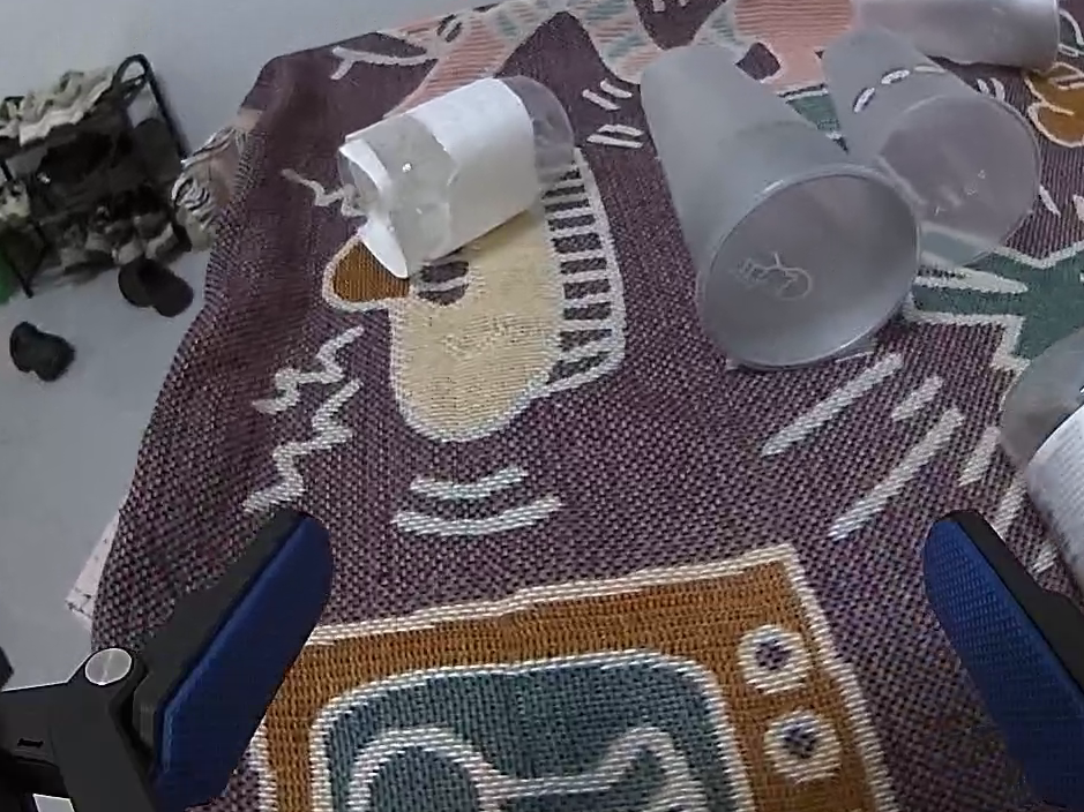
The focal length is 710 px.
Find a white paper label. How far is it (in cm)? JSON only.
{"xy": [451, 170], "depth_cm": 29.1}
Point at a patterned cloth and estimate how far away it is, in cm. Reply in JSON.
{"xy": [573, 544], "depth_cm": 21.7}
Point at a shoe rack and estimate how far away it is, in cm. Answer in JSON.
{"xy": [65, 175], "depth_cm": 135.5}
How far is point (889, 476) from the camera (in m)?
0.227
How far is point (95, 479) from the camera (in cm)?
109.1
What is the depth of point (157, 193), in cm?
149.9
